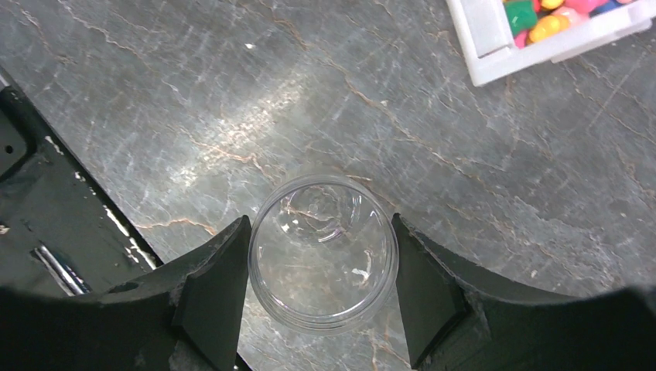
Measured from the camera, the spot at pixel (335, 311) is 14 centimetres away.
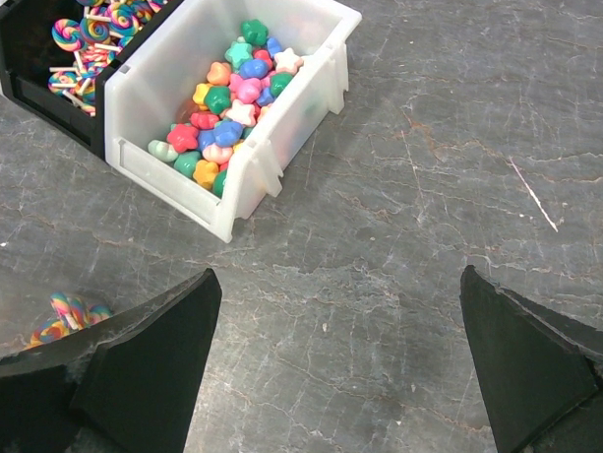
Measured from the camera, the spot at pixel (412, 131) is 35 centimetres away.
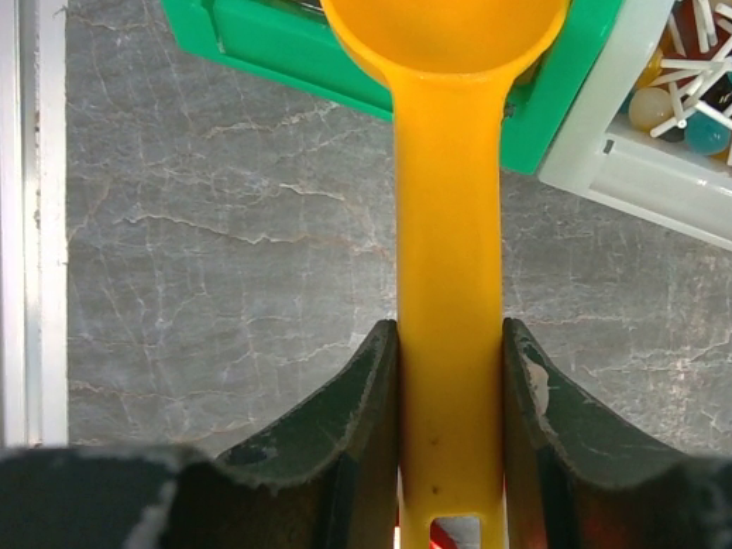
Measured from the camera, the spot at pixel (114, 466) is 4 centimetres away.
